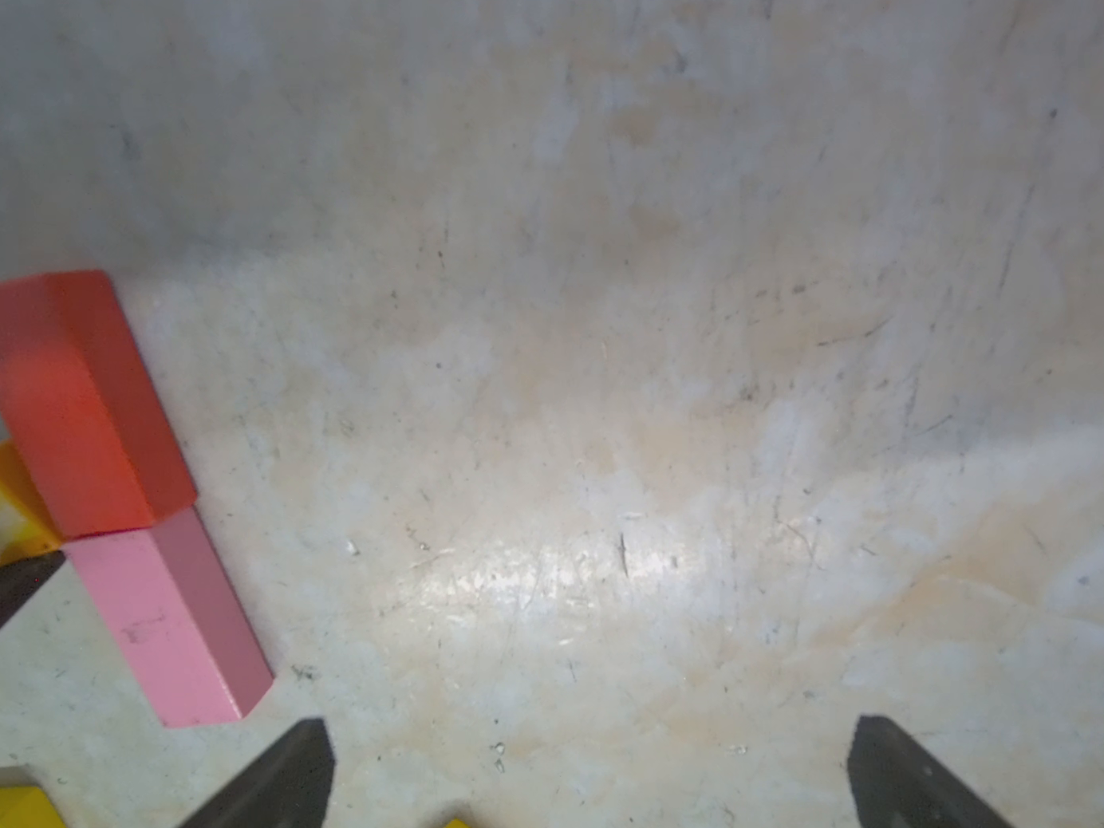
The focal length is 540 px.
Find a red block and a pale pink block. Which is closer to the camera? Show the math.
Red block: pixel (44, 328), depth ≈ 12.1 cm
Pale pink block: pixel (155, 581), depth ≈ 14.2 cm
Depths: 12.1 < 14.2
Closer: red block
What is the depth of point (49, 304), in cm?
12.0
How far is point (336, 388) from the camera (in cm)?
13.5
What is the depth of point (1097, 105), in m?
0.102
